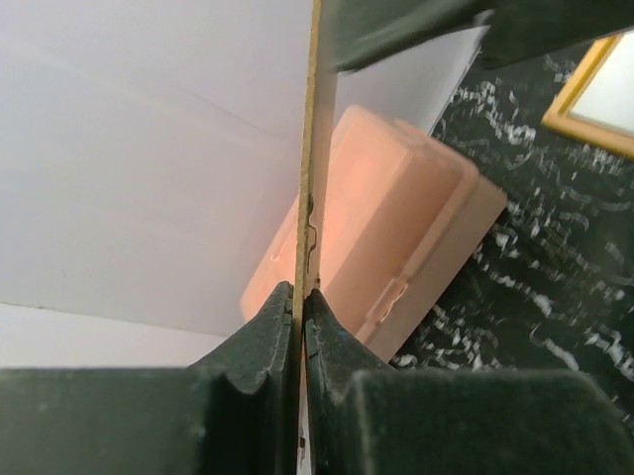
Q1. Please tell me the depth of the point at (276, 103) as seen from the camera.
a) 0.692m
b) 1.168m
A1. a) 0.692m

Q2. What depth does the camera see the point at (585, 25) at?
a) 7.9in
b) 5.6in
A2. b) 5.6in

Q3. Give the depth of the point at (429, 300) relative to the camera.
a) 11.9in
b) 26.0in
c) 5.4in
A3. b) 26.0in

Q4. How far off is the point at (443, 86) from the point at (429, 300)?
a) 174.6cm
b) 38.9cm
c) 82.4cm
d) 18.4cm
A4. b) 38.9cm

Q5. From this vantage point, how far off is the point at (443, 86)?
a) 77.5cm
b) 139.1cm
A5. a) 77.5cm

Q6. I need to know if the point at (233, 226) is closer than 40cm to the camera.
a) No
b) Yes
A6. a) No

